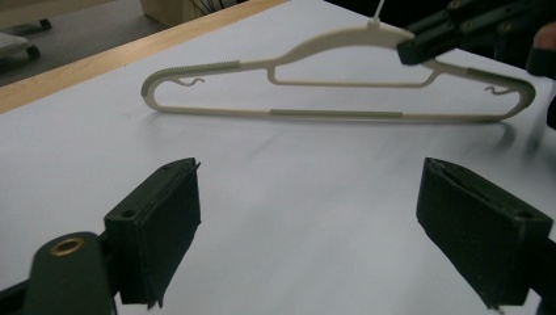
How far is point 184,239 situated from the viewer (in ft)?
0.276

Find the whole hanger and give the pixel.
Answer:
(333, 114)

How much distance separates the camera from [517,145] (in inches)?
12.06

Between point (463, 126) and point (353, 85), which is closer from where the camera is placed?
point (463, 126)

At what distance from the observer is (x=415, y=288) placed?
0.670 ft

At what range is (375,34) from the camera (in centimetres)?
21.7

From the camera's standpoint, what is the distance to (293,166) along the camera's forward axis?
0.904ft

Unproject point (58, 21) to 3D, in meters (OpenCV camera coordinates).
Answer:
(-1.360, -0.839, 1.744)

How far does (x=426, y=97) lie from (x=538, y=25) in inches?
6.85

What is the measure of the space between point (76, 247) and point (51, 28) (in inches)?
87.67

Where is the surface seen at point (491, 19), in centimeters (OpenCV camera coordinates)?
(14.9, -9.7, 19.8)

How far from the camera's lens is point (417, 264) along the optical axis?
0.708 feet

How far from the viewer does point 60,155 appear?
0.890 ft

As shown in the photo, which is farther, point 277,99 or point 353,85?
point 353,85

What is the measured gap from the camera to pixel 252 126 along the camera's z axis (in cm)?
31.0

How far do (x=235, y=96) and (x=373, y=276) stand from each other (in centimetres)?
24.4

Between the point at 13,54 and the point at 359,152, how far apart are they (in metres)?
1.952

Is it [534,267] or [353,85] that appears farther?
[353,85]
